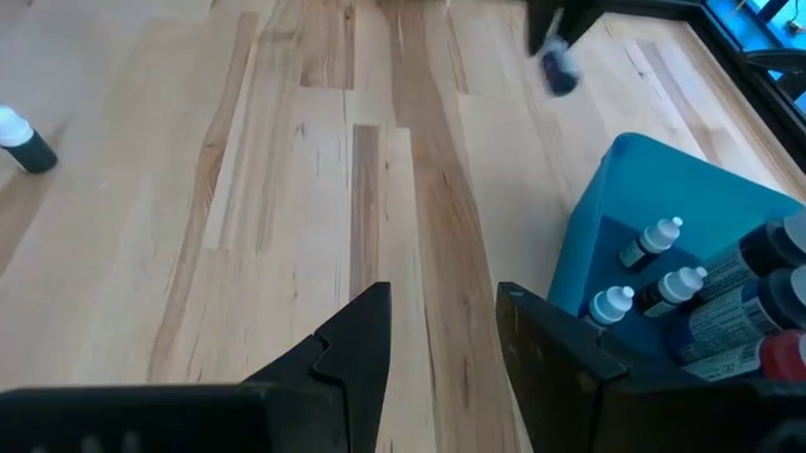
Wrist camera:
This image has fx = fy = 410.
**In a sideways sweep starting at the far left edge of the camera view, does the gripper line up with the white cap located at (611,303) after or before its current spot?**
After.

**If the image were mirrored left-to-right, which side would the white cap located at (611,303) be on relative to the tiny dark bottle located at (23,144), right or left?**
Left.

